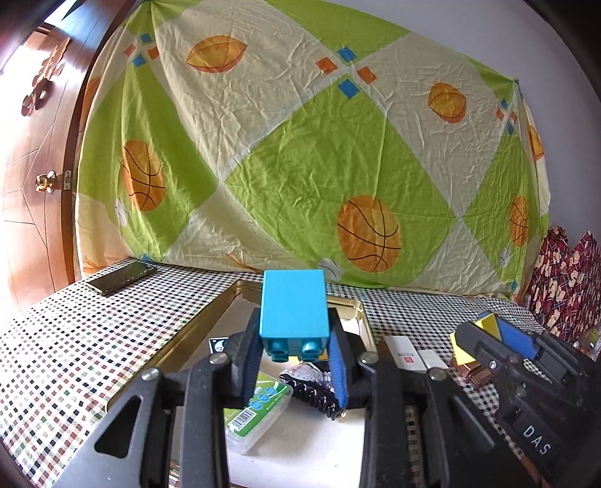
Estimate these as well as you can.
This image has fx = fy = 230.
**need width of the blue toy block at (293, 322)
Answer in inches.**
I'd say 1.2 inches.

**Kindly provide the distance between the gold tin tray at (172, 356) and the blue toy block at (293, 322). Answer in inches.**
About 6.3 inches.

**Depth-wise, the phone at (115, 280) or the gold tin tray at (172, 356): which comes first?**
The closer one is the gold tin tray.

